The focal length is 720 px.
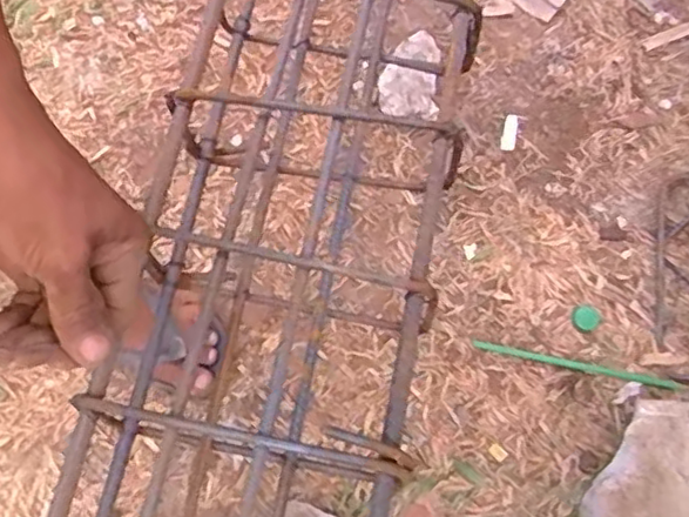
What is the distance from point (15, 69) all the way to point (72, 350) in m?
0.125

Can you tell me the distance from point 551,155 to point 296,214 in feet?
1.056

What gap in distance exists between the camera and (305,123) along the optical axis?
91.6cm

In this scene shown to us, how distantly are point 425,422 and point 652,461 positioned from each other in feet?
0.747

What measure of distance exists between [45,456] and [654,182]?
770mm

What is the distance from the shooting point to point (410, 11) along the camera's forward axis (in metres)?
0.930

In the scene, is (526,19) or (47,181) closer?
(47,181)

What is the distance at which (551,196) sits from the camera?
2.848 feet

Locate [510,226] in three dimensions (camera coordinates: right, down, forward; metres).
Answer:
(0.197, -0.038, 0.854)

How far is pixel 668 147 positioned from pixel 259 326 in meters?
0.549

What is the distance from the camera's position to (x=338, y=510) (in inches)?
29.31

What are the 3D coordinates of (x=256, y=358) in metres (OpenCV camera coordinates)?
(-0.101, 0.115, 0.820)

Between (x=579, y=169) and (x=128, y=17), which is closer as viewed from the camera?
(x=579, y=169)

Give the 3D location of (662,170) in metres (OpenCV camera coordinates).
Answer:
(0.391, -0.107, 0.882)

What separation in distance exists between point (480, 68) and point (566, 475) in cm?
50.7

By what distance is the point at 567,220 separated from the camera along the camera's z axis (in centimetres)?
85.7

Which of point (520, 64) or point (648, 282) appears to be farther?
point (520, 64)

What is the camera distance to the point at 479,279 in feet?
2.757

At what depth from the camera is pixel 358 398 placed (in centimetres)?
79.5

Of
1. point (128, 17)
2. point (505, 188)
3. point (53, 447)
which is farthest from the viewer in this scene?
point (128, 17)

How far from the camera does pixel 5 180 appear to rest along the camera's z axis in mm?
294

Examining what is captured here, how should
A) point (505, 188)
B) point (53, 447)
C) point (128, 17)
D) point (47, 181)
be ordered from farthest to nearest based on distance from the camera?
point (128, 17) → point (505, 188) → point (53, 447) → point (47, 181)

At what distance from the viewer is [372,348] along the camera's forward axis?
81.5 cm
